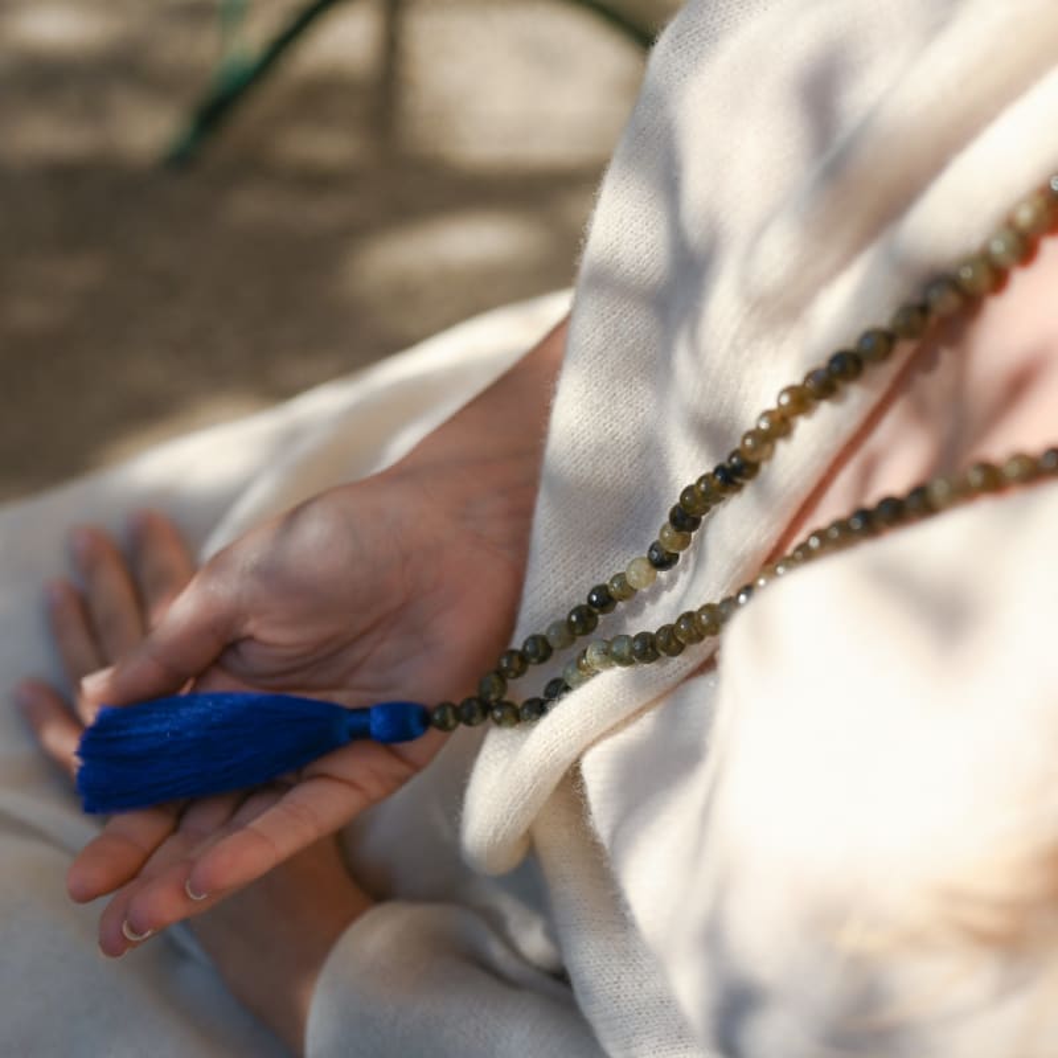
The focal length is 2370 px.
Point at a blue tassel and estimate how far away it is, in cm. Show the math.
Position in the image: (220, 745)
Edges: (80, 769), (426, 710)
Span in pixels = √((426 - 80)² + (769 - 710)²) = 351 px
True span ≈ 8.3 cm
Distance = focal length · true span / span in pixels = 2370 · 8.3 / 351 = 56.0 cm
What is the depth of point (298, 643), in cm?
57.2
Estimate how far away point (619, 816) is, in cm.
50.6
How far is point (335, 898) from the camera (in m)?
0.577
